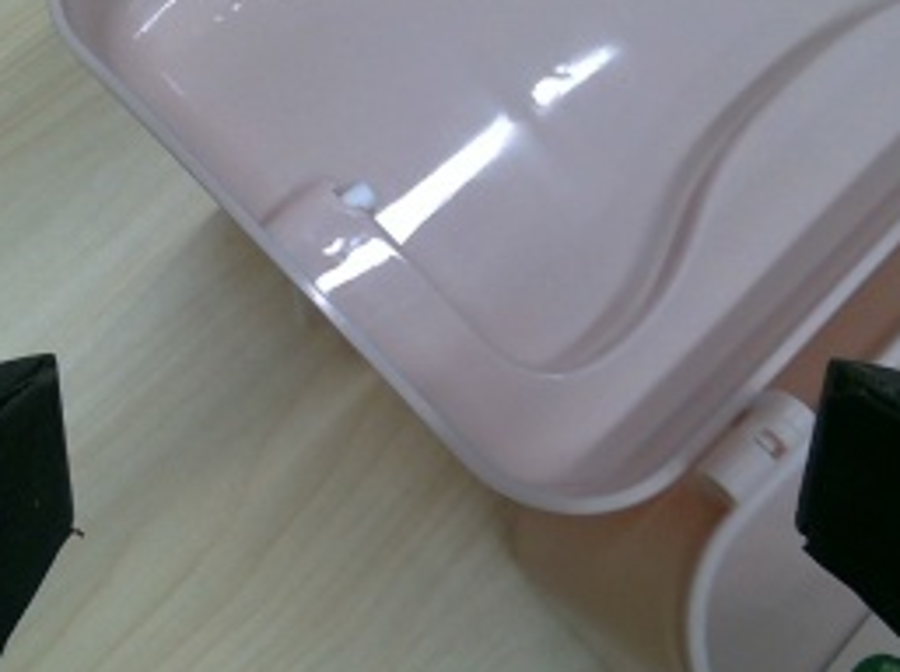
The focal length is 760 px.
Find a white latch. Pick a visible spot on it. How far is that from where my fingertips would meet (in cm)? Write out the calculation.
Where the fingertips would meet: at (428, 393), depth ~ 11.4 cm
White latch: at (768, 435), depth ~ 12.2 cm
Ahead = object depth - fingertip depth = 12.2 - 11.4 = 0.8 cm
Right of the fingertips ~ 5.6 cm
Down from the fingertips ~ 0.7 cm
Straight-line distance = sqrt(ahead**2 + right**2 + down**2) = sqrt(0.8**2 + 5.6**2 + 0.7**2) = 5.7 cm
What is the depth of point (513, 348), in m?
0.153
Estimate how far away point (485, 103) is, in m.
0.166
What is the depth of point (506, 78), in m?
0.167
